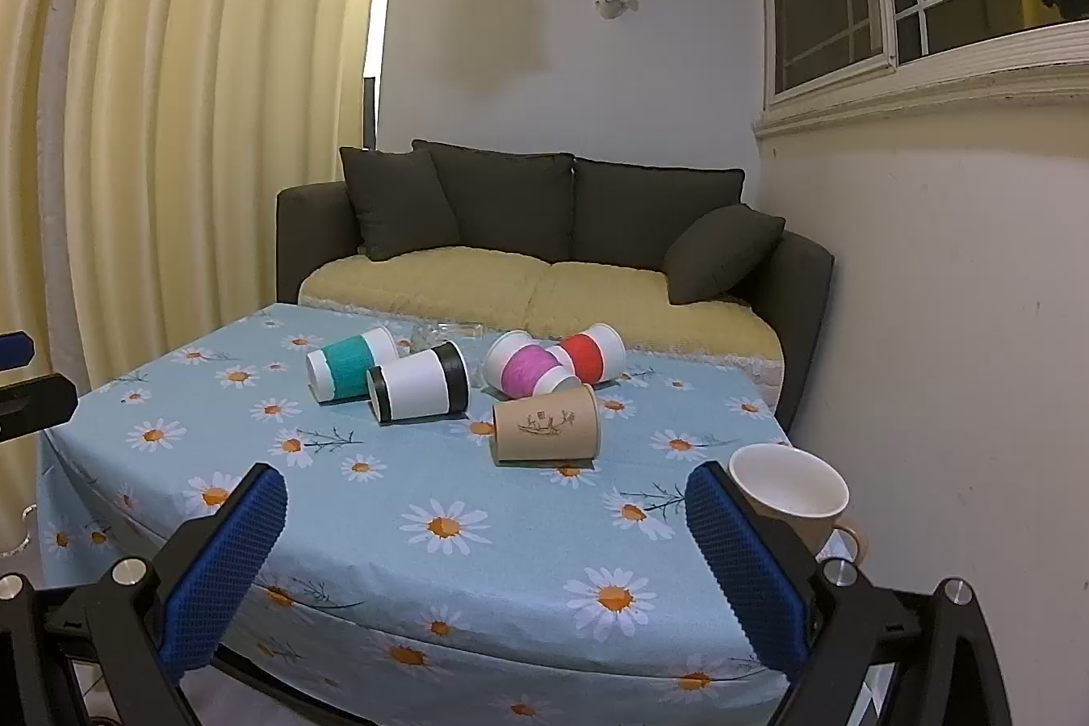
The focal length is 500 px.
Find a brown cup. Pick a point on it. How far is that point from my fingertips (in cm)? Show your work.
Where the fingertips would meet: at (485, 469), depth ≈ 12.9 cm
Brown cup: at (557, 425), depth ≈ 40.9 cm
Forward = object depth - fingertip depth = 40.9 - 12.9 = 28.0 cm
Right of the fingertips ≈ 6.3 cm
Down from the fingertips ≈ 4.1 cm
Straight-line distance = √(forward² + right² + down²) = √(28.0² + 6.3² + 4.1²) = 29.0 cm
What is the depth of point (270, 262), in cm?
142.2
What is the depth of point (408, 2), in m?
1.57
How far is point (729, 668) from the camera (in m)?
0.24
